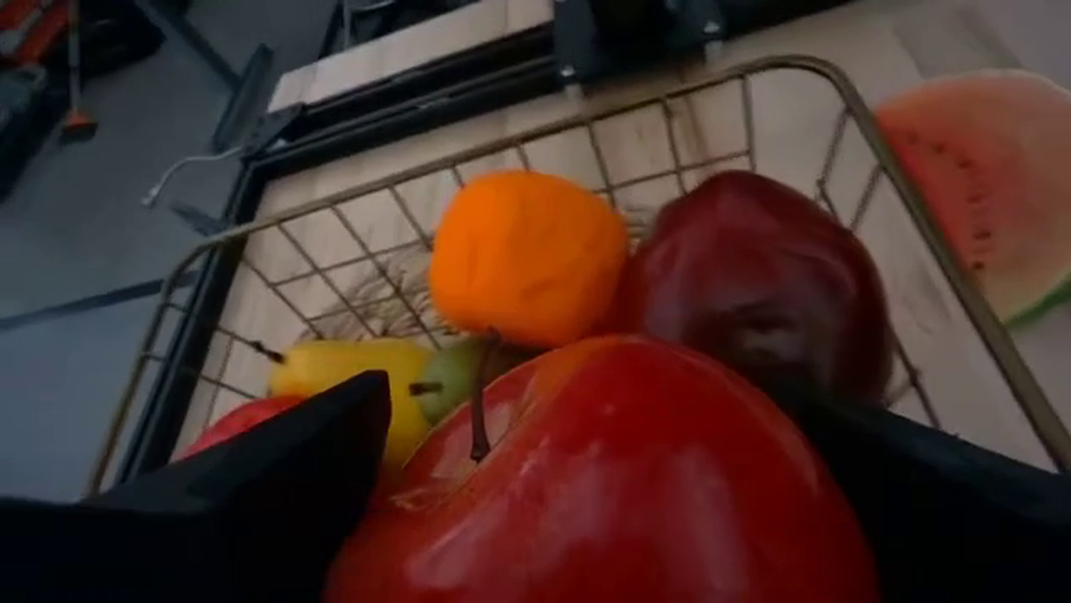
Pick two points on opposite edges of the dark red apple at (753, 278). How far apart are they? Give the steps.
Real size ≈ 7.6 cm
Edges: (647, 236), (893, 334)
Apparent size = sqrt((893 - 647)^2 + (334 - 236)^2) = 265 px
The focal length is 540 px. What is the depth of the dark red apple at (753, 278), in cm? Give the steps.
Distance from the camera = focal length * real size / apparent size = 540 * 7.6 / 265 = 15.5 cm
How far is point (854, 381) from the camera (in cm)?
14.6
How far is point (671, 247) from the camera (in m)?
0.163
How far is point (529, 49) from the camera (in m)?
0.465
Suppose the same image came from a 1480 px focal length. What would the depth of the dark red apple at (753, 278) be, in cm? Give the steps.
Distance from the camera = focal length * real size / apparent size = 1480 * 7.6 / 265 = 42.4 cm
